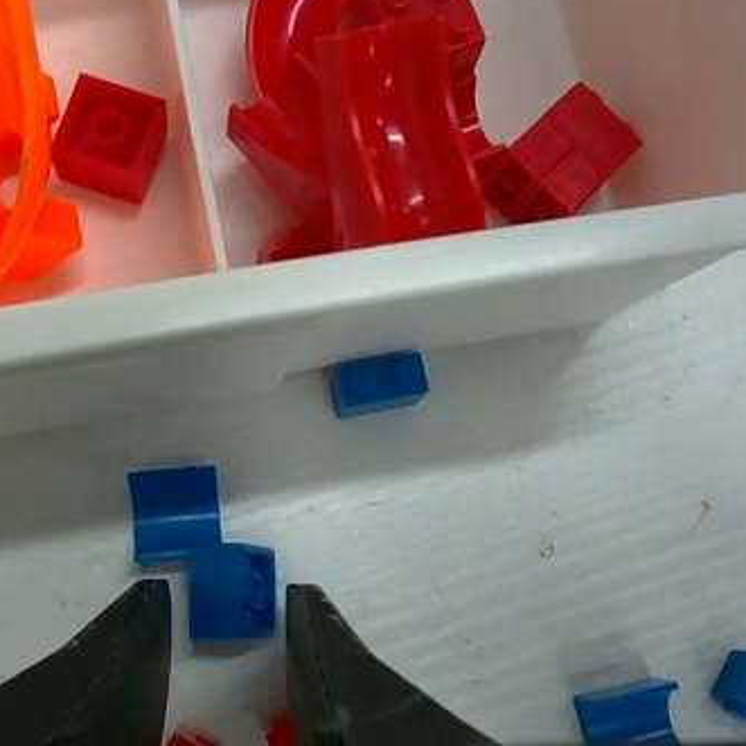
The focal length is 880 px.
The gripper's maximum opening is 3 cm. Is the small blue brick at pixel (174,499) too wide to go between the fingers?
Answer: No
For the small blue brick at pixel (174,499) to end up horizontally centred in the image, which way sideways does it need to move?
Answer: right
